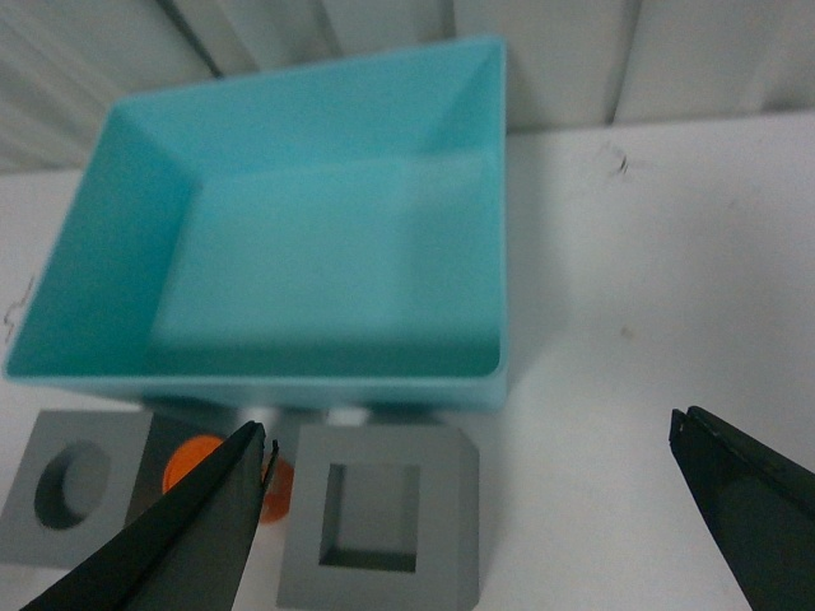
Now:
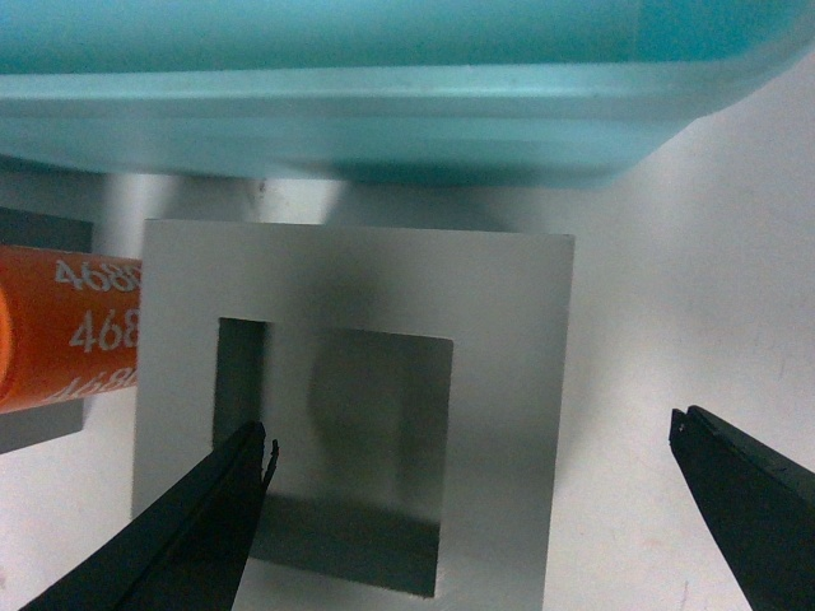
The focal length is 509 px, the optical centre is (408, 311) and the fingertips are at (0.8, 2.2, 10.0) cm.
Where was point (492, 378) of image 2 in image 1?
[435, 480]
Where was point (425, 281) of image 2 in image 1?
[409, 444]
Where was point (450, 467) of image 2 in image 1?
[420, 520]
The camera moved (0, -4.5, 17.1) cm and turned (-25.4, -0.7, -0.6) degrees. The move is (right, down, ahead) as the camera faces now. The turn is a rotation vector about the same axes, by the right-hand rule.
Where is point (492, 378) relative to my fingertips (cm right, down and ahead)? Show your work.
In image 1: (435, 480)
Lens distortion: small
With the camera's turn undone = (435, 480) rotated by (25.4, 0.7, 0.6) degrees = (439, 249)
Shift in y = 249 − 378 = -129 px
Pixels from centre = 249 − 311 = -62 px
Depth = (focal length × move down − pixels from centre × move ahead) ÷ shift = (509 × (-4.5) − (-62) × 17.1) ÷ (-129) = (-2290.5 − (-1060.2)) ÷ (-129) = -1230.3 ÷ (-129) = 9.5 cm
Right of the camera = (x − centre x) × depth ÷ focal length = (492 − 408) × 9.5 ÷ 509 = 1.6 cm
Down from the camera = (y − centre y) × depth ÷ focal length = (378 − 311) × 9.5 ÷ 509 = 1.3 cm
From the fingertips = (right, down, depth) − fingertips = (1.6, 1.3, 9.5) − (0.8, 2.2, 10.0) = (0.8, -0.9, -0.5) cm
Between the fingers? maybe
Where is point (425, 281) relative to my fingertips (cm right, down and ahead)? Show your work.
In image 1: (409, 444)
Lens distortion: small
With the camera's turn undone = (409, 444) rotated by (25.4, 0.7, 0.6) degrees = (415, 214)
Shift in y = 214 − 281 = -67 px
Pixels from centre = 214 − 311 = -97 px
Depth = (focal length × move down − pixels from centre × move ahead) ÷ shift = (509 × (-4.5) − (-97) × 17.1) ÷ (-67) = (-2290.5 − (-1658.7)) ÷ (-67) = -631.8 ÷ (-67) = 9.4 cm
Right of the camera = (x − centre x) × depth ÷ focal length = (425 − 408) × 9.4 ÷ 509 = 0.3 cm
Down from the camera = (y − centre y) × depth ÷ focal length = (281 − 311) × 9.4 ÷ 509 = -0.6 cm
From the fingertips = (right, down, depth) − fingertips = (0.3, -0.6, 9.4) − (0.8, 2.2, 10.0) = (-0.5, -2.8, -0.6) cm
Between the fingers? no
